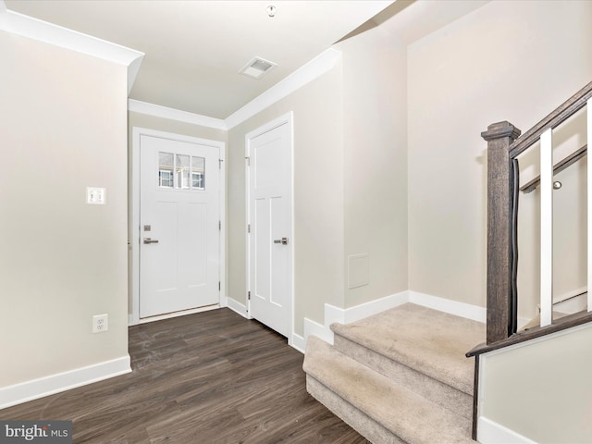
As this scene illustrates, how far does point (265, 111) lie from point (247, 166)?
65 centimetres

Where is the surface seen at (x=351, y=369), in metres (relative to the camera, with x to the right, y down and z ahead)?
(0.36, 0.97, 1.89)

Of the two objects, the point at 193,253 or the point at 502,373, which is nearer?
the point at 502,373

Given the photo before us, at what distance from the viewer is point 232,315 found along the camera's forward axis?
3.42m

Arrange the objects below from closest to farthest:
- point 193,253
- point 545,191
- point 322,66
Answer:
point 545,191 → point 322,66 → point 193,253

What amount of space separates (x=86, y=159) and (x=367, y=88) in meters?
2.19

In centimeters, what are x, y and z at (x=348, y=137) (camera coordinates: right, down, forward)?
(39, -64, 216)

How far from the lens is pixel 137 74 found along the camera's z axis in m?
2.54

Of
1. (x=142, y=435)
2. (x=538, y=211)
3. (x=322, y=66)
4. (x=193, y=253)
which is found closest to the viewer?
(x=142, y=435)

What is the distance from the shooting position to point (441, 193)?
2.40 meters

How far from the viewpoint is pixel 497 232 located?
1.27 m

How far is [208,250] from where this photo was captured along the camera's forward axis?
143 inches

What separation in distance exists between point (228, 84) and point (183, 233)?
1.76 metres

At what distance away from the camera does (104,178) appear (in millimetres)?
2121

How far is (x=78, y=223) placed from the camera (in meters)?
2.03

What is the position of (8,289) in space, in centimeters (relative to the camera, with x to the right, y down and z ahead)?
(-182, 42, 181)

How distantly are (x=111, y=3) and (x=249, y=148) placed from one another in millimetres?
1721

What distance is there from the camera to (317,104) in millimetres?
2348

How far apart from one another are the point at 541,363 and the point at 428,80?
225 cm

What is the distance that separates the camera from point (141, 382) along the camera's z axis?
207cm

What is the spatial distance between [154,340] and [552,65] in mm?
3804

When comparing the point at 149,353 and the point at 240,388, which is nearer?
the point at 240,388
